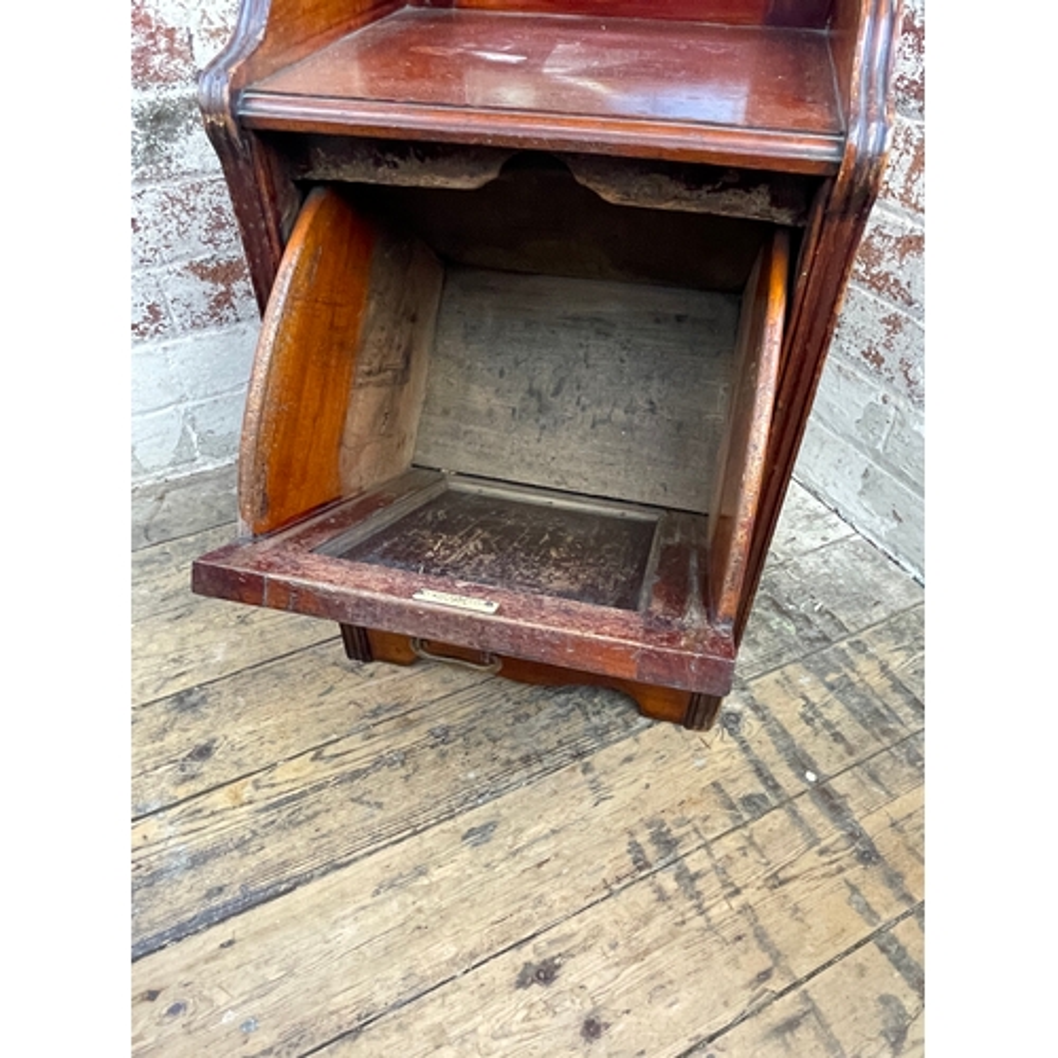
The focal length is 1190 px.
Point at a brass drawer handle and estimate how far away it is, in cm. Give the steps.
Pixel: (462, 663)
Opposite edges: (411, 648), (498, 667)
Size in pixels = sqrt((498 - 411)^2 + (667 - 648)^2) = 89 px
True size ≈ 7.3 cm
Distance = focal length * true size / size in pixels = 1190 * 7.3 / 89 = 97.6 cm
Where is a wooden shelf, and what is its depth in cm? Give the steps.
Pixel: (570, 85)
Opposite edges: (244, 89), (836, 98)
Size in pixels = sqrt((836 - 244)^2 + (98 - 89)^2) = 592 px
True size ≈ 37.5 cm
Distance = focal length * true size / size in pixels = 1190 * 37.5 / 592 = 75.4 cm
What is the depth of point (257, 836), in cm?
89.0
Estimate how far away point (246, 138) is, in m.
0.74
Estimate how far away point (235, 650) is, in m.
1.04
